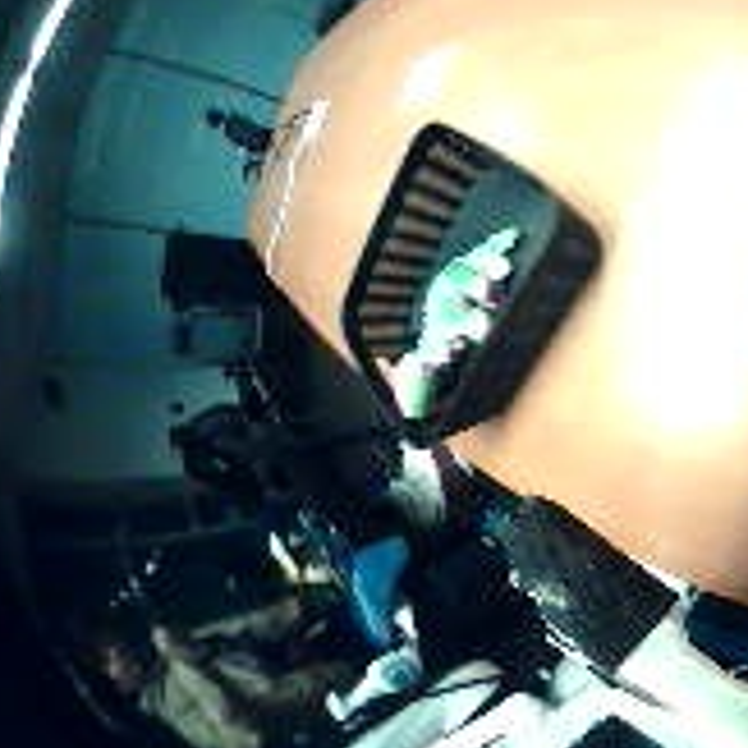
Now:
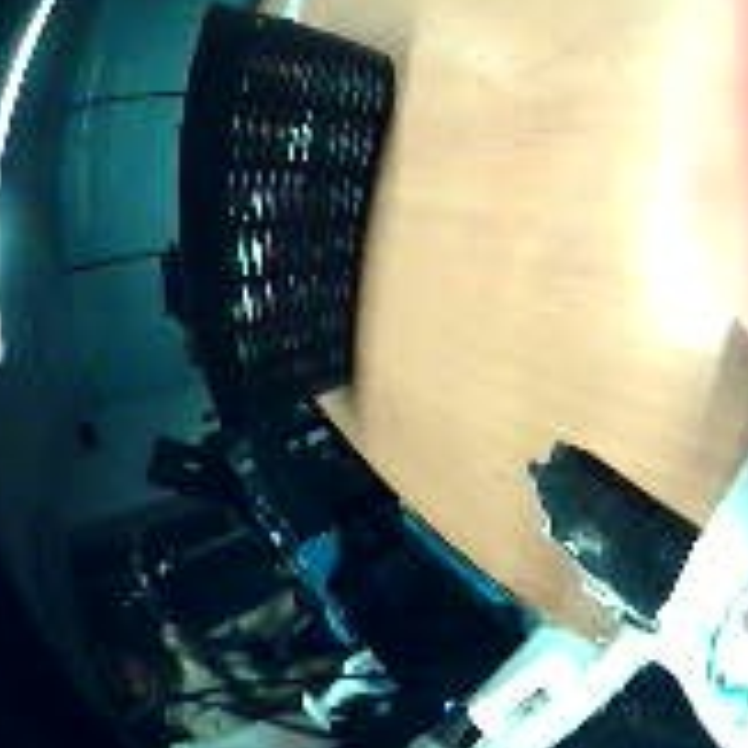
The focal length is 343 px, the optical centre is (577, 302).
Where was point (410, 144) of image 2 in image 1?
[614, 292]
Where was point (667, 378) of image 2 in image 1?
[737, 416]
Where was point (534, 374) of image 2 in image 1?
[676, 414]
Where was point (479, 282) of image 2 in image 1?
[653, 371]
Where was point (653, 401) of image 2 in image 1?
[730, 425]
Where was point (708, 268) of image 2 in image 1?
out of view
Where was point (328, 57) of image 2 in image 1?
[585, 235]
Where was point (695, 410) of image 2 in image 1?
[745, 428]
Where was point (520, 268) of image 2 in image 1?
[679, 369]
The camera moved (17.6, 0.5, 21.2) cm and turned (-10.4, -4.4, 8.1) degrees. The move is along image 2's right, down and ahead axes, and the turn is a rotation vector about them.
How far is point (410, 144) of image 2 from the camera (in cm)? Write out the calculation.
Same point in image 1: (614, 292)
Lens distortion: too large to triangulate
Estimated depth ≈ 19.4 cm
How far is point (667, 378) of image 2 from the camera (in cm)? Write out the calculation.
Same point in image 1: (737, 416)
Lens distortion: too large to triangulate
Estimated depth ≈ 12.9 cm
